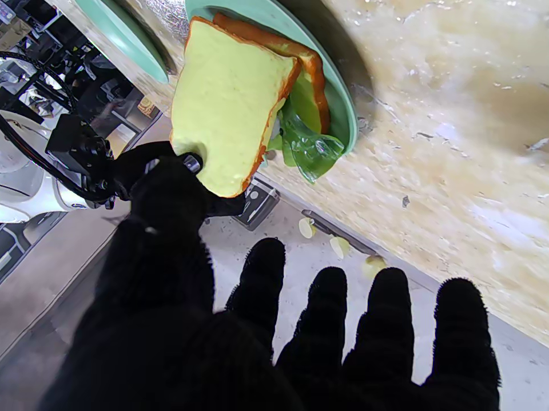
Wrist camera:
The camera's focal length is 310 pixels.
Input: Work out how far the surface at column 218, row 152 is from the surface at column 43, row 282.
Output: 31.2 inches
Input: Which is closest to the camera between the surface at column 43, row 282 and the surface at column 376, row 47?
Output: the surface at column 376, row 47
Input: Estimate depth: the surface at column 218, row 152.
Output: 10.5 inches
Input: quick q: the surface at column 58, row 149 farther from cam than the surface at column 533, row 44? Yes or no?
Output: yes
